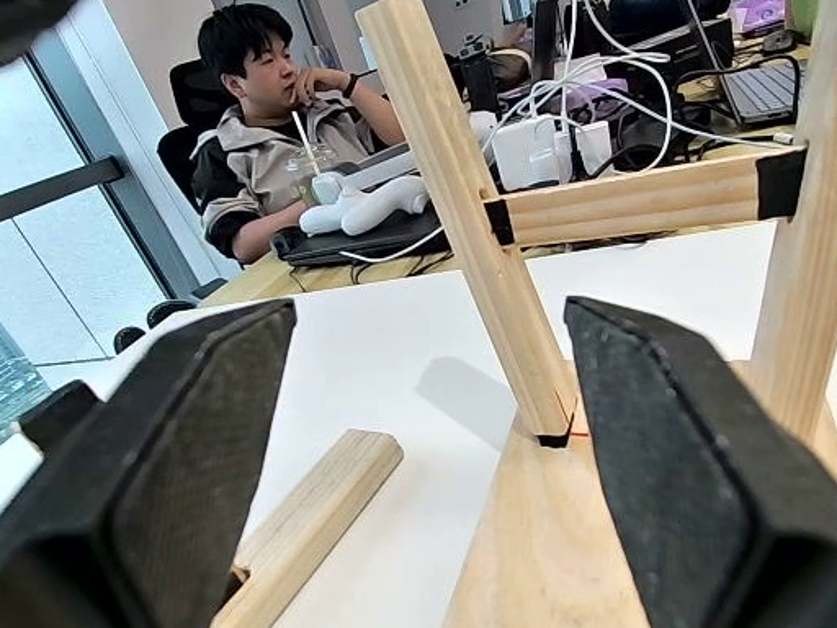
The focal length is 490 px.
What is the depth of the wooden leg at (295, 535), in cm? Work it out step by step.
Actual size: about 3.6 cm
Endpoints: (270, 515), (323, 557)
Size in the image = sqrt((323 - 270)^2 + (557 - 515)^2) = 68 px
Depth = focal length * actual size / size in the image = 490 * 3.6 / 68 = 25.9 cm
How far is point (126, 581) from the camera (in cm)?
5.3
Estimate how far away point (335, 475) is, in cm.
27.1
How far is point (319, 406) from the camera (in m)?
0.369
